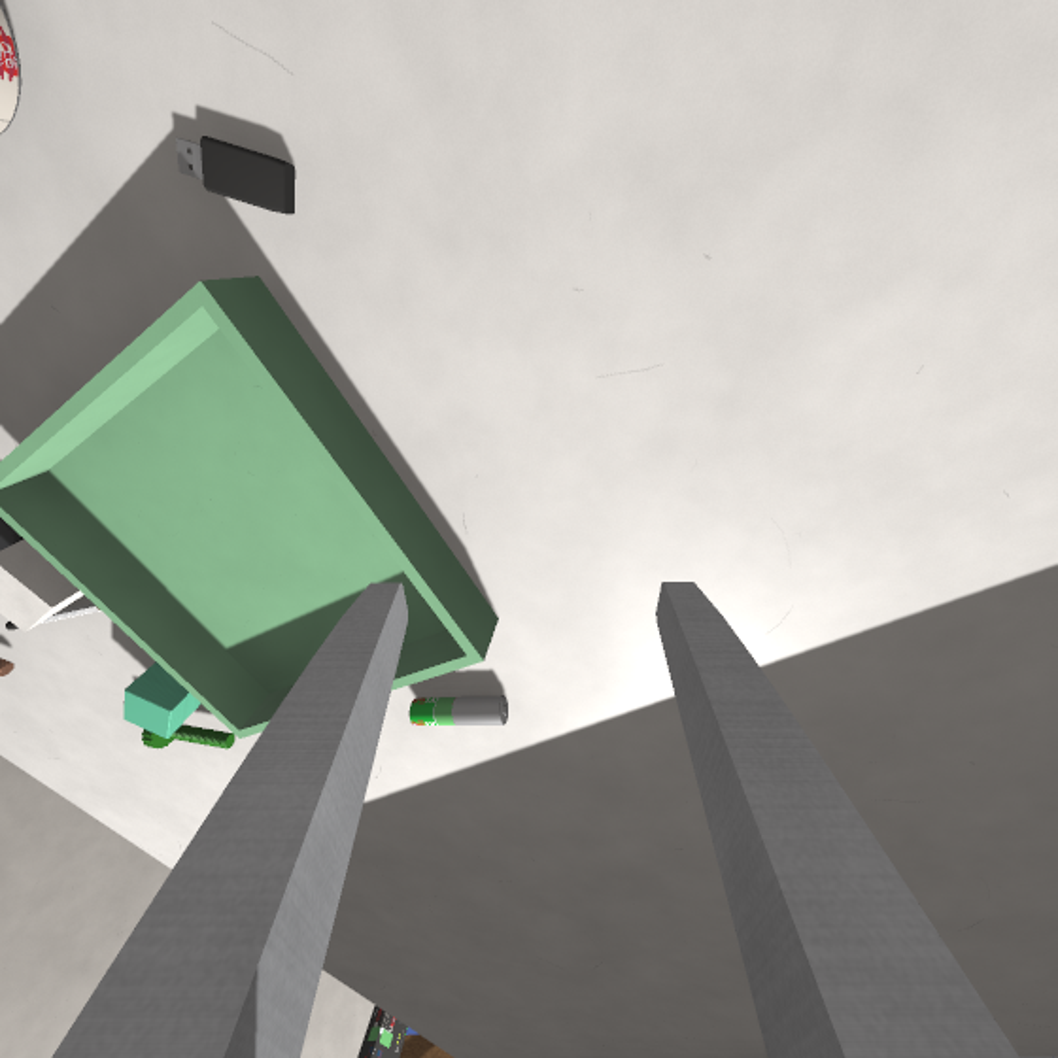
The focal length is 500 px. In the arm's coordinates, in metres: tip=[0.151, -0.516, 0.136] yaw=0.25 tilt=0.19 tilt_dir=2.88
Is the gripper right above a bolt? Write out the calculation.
Bolt: at (189, 735)
Going straight down, the gripper lands at: (581, 419)
Gap right in the picture ≈ -0.294 m
Gap up in the picture ≈ -0.263 m
Picture right, in the arm's axes = (cos(yaw), sin(yaw)) = (cos(0.25), sin(0.25)) = (0.969, 0.247)
Picture up, in the arm's axes = (-sin(yaw), cos(yaw)) = (-0.247, 0.969)
Move = gap right * picture right + gap up * picture up = -0.294 * (0.969, 0.247) + (-0.263) * (-0.247, 0.969) = (-0.220, -0.327) m
Goal = tip + move = (0.151, -0.516) + (-0.220, -0.327) = (-0.069, -0.843) m
Distance to move = sqrt((-0.220)^2 + (-0.327)^2) = 0.394 m
Lined up (within 0.02 m)? 0.394 >= 0.02, so no
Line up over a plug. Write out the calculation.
Plug: at (238, 172)
Going straight down, the gripper lands at: (581, 419)
Gap right in the picture ≈ -0.141 m
Gap up in the picture ≈ 0.097 m
Picture right, in the arm's axes = (cos(yaw), sin(yaw)) = (cos(0.25), sin(0.25)) = (0.969, 0.247)
Picture up, in the arm's axes = (-sin(yaw), cos(yaw)) = (-0.247, 0.969)
Move = gap right * picture right + gap up * picture up = -0.141 * (0.969, 0.247) + 0.097 * (-0.247, 0.969) = (-0.161, 0.059) m
Goal = tip + move = (0.151, -0.516) + (-0.161, 0.059) = (-0.010, -0.457) m
Distance to move = sqrt((-0.161)^2 + 0.059^2) = 0.171 m
Lined up already (within 0.02 m)? 0.171 >= 0.02, so no
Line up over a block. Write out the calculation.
Block: at (31, 586)
Going straight down, the gripper lands at: (581, 419)
Gap right in the picture ≈ -0.323 m
Gap up in the picture ≈ -0.106 m
Picture right, in the arm's axes = (cos(yaw), sin(yaw)) = (cos(0.25), sin(0.25)) = (0.969, 0.247)
Picture up, in the arm's axes = (-sin(yaw), cos(yaw)) = (-0.247, 0.969)
Move = gap right * picture right + gap up * picture up = -0.323 * (0.969, 0.247) + (-0.106) * (-0.247, 0.969) = (-0.287, -0.182) m
Goal = tip + move = (0.151, -0.516) + (-0.287, -0.182) = (-0.136, -0.698) m
Distance to move = sqrt((-0.287)^2 + (-0.182)^2) = 0.340 m
Lined up already (within 0.02 m)? 0.340 >= 0.02, so no
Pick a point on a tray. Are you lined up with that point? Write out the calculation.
Tray: at (235, 509)
Going straight down, the gripper lands at: (581, 419)
Gap right in the picture ≈ -0.200 m
Gap up in the picture ≈ -0.063 m
Picture right, in the arm's axes = (cos(yaw), sin(yaw)) = (cos(0.25), sin(0.25)) = (0.969, 0.247)
Picture up, in the arm's axes = (-sin(yaw), cos(yaw)) = (-0.247, 0.969)
Move = gap right * picture right + gap up * picture up = -0.200 * (0.969, 0.247) + (-0.063) * (-0.247, 0.969) = (-0.178, -0.110) m
Goal = tip + move = (0.151, -0.516) + (-0.178, -0.110) = (-0.027, -0.626) m
Distance to move = sqrt((-0.178)^2 + (-0.110)^2) = 0.209 m
Lined up (within 0.02 m)? 0.209 >= 0.02, so no
